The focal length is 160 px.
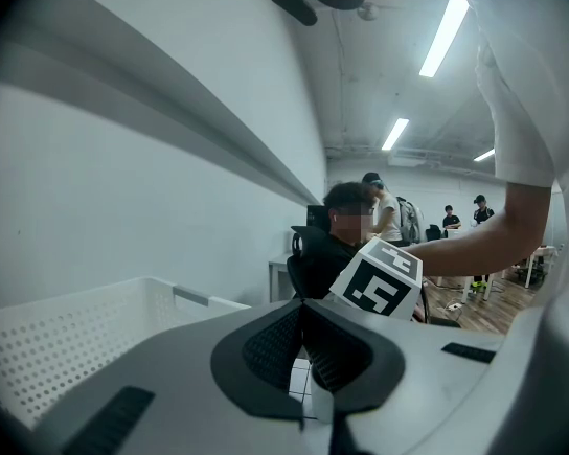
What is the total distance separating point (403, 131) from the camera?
115.64 inches

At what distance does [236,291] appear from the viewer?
0.878 metres

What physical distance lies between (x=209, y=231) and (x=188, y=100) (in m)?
0.530

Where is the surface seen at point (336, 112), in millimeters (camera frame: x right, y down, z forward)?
(1000, -2353, 2646)

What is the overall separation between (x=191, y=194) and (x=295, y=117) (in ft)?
4.149

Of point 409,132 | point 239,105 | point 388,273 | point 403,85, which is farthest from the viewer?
point 409,132

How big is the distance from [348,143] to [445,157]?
3.340 m

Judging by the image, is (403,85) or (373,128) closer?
(403,85)

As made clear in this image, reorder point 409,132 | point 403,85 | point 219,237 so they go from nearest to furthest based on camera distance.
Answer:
point 219,237 → point 403,85 → point 409,132

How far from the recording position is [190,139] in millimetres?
546

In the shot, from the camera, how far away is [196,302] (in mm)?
246

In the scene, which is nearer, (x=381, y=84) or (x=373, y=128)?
(x=381, y=84)

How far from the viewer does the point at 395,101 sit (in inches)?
83.53

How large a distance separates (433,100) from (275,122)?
3556 millimetres

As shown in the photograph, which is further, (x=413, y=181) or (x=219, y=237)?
(x=413, y=181)

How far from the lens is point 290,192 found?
180.7 centimetres

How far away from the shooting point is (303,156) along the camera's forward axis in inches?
65.92

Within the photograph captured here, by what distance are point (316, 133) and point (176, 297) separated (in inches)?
120.38

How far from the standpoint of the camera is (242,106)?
563 millimetres

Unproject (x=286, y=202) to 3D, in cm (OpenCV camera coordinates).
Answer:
(1.4, -27.0, 168.5)

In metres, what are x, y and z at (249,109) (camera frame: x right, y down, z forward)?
(-0.174, -0.535, 0.617)

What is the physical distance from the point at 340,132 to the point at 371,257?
4.183m

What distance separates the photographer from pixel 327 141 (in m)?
3.812
